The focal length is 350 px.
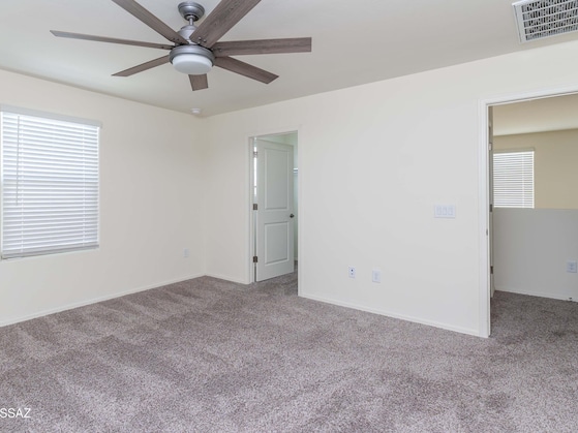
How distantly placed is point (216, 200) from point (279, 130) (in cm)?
146

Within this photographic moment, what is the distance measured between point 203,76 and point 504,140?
247 inches

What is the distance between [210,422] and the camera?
1.88 meters

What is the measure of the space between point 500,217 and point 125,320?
466cm

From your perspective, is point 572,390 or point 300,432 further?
point 572,390

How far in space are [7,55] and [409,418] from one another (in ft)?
12.9

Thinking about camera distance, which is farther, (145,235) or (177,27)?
(145,235)

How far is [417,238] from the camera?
3427 millimetres

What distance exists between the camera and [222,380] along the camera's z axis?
2.30 m

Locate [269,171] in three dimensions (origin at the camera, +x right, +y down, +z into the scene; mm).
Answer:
(-287, -650, 4972)

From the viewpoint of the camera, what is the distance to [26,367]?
2.41 meters

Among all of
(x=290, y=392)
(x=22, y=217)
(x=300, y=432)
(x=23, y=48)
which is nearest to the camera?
(x=300, y=432)

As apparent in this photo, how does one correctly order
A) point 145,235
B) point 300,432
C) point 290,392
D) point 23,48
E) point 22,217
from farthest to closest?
1. point 145,235
2. point 22,217
3. point 23,48
4. point 290,392
5. point 300,432

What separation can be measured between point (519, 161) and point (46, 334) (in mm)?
7617

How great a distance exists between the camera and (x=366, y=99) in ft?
12.0

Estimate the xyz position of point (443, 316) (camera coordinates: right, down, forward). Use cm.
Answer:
(142, 93, 331)

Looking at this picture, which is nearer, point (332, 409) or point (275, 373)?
point (332, 409)

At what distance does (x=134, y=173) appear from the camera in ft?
14.1

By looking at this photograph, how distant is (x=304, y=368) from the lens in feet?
8.16

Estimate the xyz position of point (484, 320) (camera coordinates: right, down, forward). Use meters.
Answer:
(1.67, 0.90, 3.08)

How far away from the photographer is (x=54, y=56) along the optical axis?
279 centimetres

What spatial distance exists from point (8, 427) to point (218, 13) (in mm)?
2374

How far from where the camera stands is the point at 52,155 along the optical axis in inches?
139
